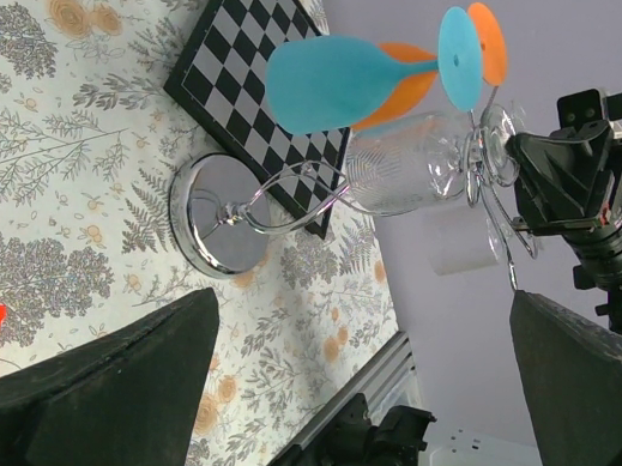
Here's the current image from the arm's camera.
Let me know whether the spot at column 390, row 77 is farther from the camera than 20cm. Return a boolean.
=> True
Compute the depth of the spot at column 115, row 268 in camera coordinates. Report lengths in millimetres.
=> It's about 504mm away.
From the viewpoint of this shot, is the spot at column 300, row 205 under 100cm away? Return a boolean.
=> True
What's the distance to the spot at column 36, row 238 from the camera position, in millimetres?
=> It's about 449mm away.
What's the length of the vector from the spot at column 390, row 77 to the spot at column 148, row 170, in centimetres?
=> Straight line: 27.5cm.
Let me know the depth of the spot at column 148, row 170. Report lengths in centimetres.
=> I'd say 55.1cm.
